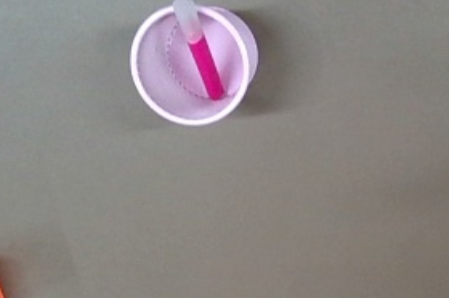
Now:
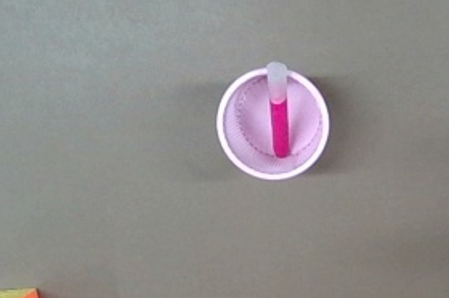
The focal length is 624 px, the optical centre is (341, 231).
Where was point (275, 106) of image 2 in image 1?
[192, 46]
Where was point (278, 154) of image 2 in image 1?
[212, 96]
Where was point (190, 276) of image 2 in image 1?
[139, 229]
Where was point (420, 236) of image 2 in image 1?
[372, 172]
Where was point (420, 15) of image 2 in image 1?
out of view
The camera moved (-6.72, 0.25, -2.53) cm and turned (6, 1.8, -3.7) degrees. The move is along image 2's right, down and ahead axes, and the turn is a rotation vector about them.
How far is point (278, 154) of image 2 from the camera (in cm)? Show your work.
Match in image 1: (212, 96)
Lens distortion: small
Corrected for the turn = (212, 96) rotated by (-6, -1.8, 3.7) degrees = (201, 154)
Shift in x = 201 - 278 = -77 px
Pixels from centre = 201 - 341 = -140 px
Depth = (focal length * move right - pixels from centre * move ahead) / shift = (624 * (-6.72) - (-140) * (-2.53)) / (-77) = (-4193.28 - 354.2) / (-77) = -4547.48 / (-77) = 59.1 cm
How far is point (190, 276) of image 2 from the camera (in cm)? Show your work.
Match in image 1: (139, 229)
Lens distortion: small
Corrected for the turn = (139, 229) rotated by (-6, -1.8, 3.7) degrees = (115, 281)
Shift in x = 115 - 190 = -75 px
Pixels from centre = 115 - 341 = -226 px
Depth = (focal length * move right - pixels from centre * move ahead) / shift = (624 * (-6.72) - (-226) * (-2.53)) / (-75) = (-4193.28 - 571.78) / (-75) = -4765.06 / (-75) = 63.5 cm
